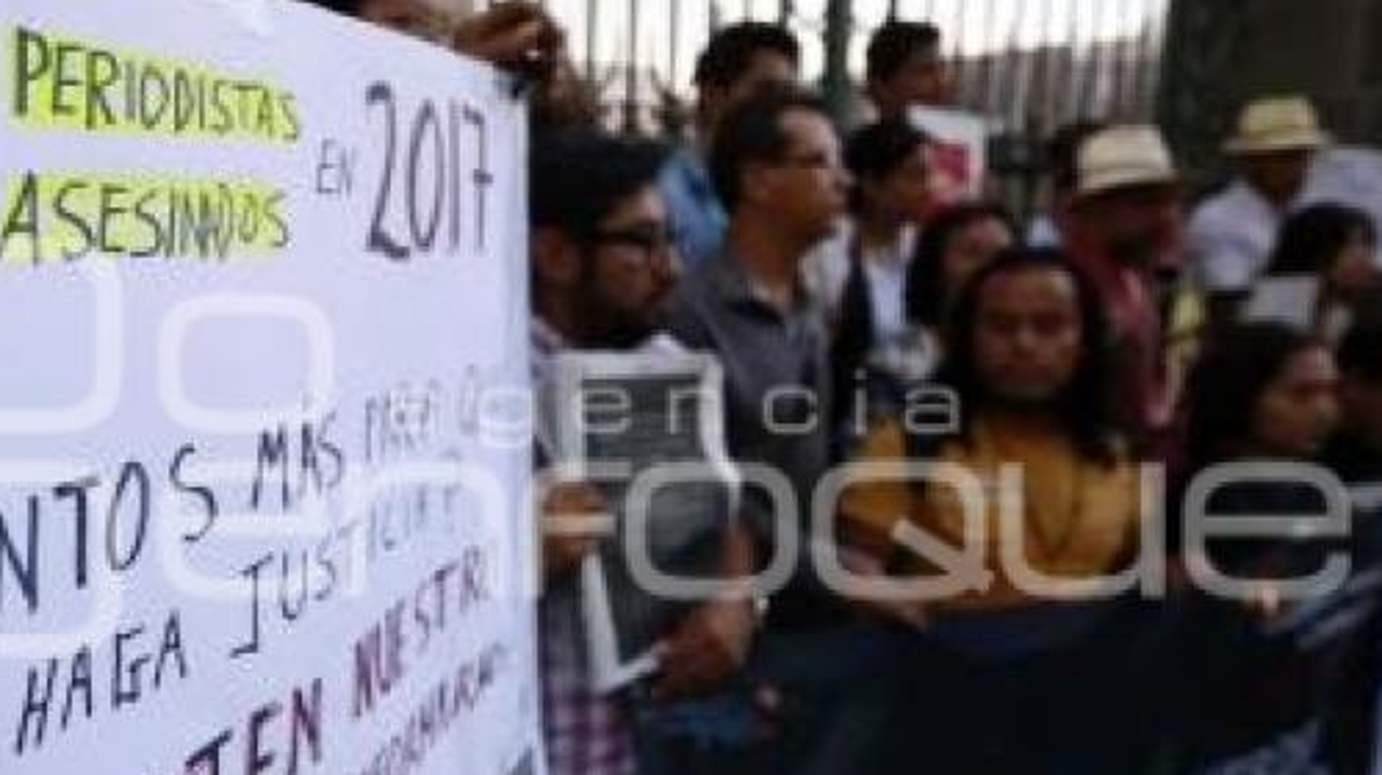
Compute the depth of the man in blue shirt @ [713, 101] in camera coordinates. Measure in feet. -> around 11.3 feet
